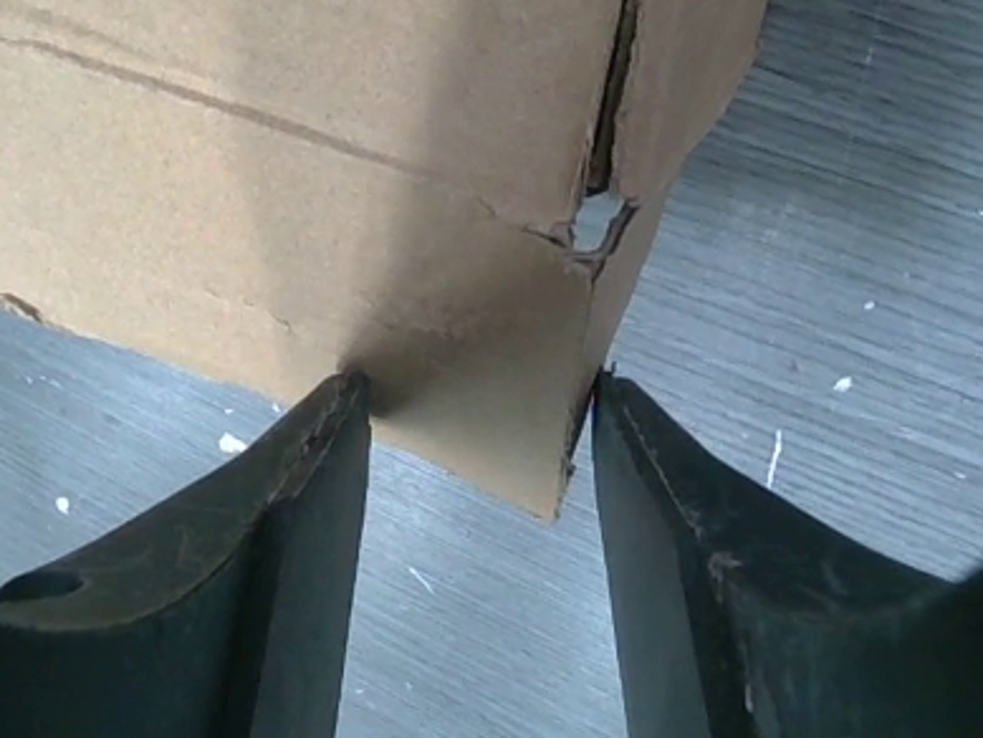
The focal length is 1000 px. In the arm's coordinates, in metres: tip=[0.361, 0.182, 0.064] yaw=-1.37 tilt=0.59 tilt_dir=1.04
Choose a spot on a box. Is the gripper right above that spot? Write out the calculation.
Box: pixel (211, 11)
Going straight down, the gripper lands at: (472, 388)
Offset right in the picture ≈ -0.026 m
Offset up in the picture ≈ 0.057 m
Picture right, in the arm's axes = (cos(yaw), sin(yaw)) = (cos(-1.37), sin(-1.37)) = (0.199, -0.980)
Picture up, in the arm's axes = (-sin(yaw), cos(yaw)) = (0.980, 0.199)
Move = offset right · picture right + offset up · picture up = -0.026 · (0.199, -0.980) + 0.057 · (0.980, 0.199) = (0.051, 0.037) m
Target = tip + move = (0.361, 0.182) + (0.051, 0.037) = (0.412, 0.219) m
Length of the move = √(0.051² + 0.037²) = 0.063 m
Lined up (within 0.02 m)? 0.063 ≥ 0.02, so no
